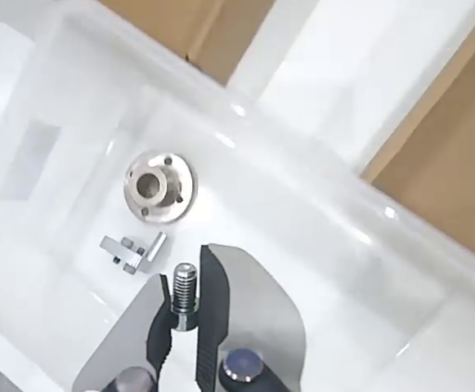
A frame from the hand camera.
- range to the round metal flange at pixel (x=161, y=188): 28.1 centimetres
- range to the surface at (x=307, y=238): 28.3 centimetres
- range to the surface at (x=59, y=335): 32.1 centimetres
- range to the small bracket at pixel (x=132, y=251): 29.6 centimetres
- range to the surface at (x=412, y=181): 26.1 centimetres
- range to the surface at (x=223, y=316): 9.4 centimetres
